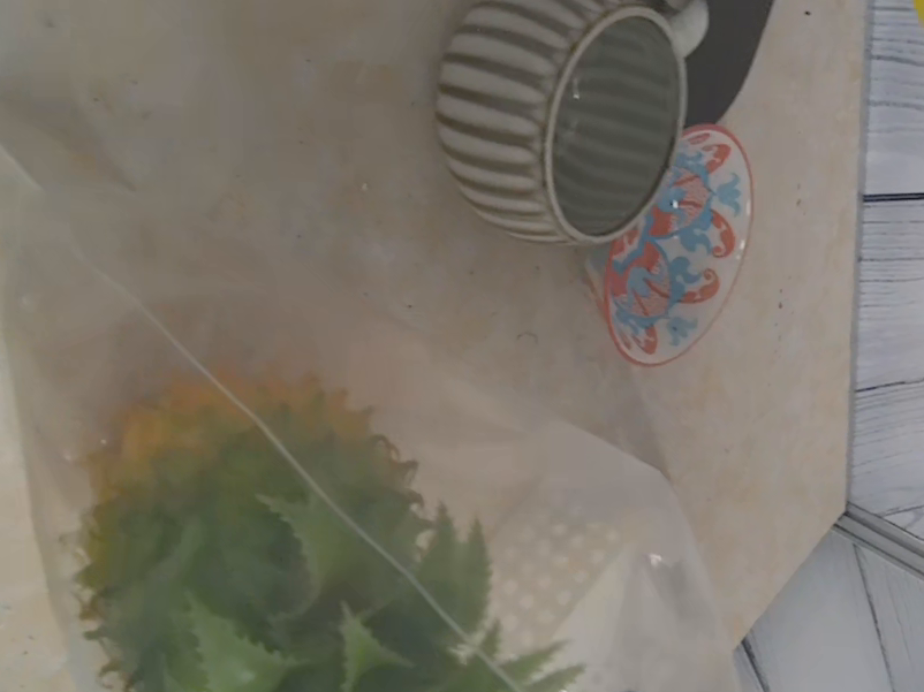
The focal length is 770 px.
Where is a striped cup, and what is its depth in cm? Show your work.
Position in the image: (593, 115)
Endpoints: (439, 70), (680, 128)
Size in pixels = √((680 - 439)² + (128 - 70)²) = 248 px
Actual size ≈ 10.8 cm
Distance = focal length · actual size / size in pixels = 770 · 10.8 / 248 = 33.5 cm
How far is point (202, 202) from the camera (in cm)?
28.8
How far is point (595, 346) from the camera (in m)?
0.487
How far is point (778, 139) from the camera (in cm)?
52.7
